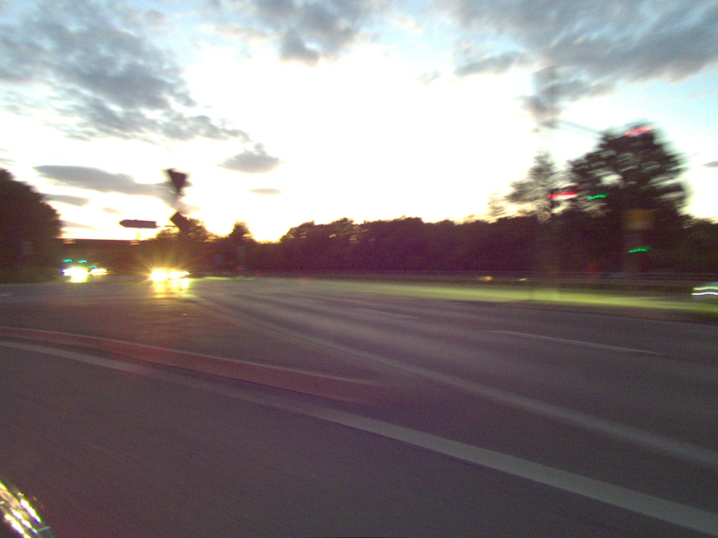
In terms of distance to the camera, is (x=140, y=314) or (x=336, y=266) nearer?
(x=140, y=314)

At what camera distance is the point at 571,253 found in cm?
3735

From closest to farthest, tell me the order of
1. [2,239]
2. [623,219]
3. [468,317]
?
[468,317] → [623,219] → [2,239]

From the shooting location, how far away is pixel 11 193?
52172 mm

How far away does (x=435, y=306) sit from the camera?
1491cm

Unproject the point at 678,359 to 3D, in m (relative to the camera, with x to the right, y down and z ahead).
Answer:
(4.47, 1.23, 6.24)

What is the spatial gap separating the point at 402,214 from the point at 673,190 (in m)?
33.2

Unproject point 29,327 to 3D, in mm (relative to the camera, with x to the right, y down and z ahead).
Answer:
(-7195, 1251, 9811)

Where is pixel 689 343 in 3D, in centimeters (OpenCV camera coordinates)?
(534, 117, 721)

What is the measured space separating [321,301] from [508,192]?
1316 inches

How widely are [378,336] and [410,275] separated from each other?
36543mm

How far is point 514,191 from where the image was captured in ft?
151

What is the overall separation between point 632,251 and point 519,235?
9243mm

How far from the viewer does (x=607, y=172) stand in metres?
31.3

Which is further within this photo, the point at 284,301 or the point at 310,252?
the point at 310,252

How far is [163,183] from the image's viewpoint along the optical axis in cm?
739

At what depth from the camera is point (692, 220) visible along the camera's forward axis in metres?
29.9

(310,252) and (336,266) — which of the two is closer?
(336,266)

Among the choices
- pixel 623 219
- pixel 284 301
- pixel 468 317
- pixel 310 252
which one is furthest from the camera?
pixel 310 252

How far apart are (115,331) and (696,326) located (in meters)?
11.5

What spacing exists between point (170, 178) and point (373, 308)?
855 cm

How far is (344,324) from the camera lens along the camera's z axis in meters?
10.8

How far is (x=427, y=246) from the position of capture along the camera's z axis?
55632 millimetres
